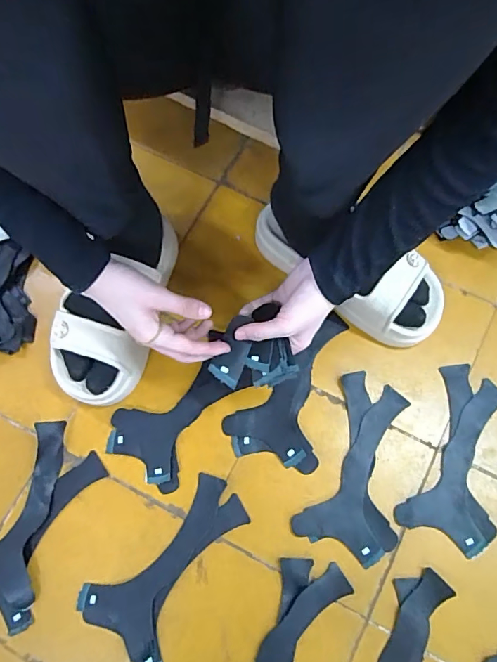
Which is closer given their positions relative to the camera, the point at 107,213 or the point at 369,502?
the point at 107,213

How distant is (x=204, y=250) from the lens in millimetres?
612

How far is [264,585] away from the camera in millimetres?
456

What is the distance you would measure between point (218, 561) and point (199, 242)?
1.294ft

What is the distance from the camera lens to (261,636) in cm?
43.9

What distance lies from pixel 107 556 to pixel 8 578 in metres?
0.104

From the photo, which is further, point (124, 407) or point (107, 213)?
point (124, 407)

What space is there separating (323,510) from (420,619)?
5.67 inches

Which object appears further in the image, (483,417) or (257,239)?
(257,239)

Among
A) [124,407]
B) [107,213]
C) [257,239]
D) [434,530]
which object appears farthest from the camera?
[257,239]

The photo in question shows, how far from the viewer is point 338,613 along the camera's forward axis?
44.1 centimetres

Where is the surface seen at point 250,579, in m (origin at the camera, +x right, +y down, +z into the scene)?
(0.002, 0.266, 0.459)

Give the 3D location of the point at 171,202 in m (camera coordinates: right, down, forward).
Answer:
(-0.101, -0.167, 0.625)

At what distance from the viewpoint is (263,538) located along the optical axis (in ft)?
1.550

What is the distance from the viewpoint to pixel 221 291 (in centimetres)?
58.3

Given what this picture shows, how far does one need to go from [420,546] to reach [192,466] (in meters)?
0.266

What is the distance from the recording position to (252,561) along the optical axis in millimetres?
465

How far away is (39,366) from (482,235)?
0.569 meters

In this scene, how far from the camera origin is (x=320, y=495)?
0.488m

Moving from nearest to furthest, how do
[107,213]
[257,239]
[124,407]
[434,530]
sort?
[107,213], [434,530], [124,407], [257,239]

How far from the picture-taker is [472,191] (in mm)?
360

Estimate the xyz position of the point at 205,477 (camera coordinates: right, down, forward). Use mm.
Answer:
(-49, 167, 500)

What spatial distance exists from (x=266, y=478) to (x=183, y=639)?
7.31 inches
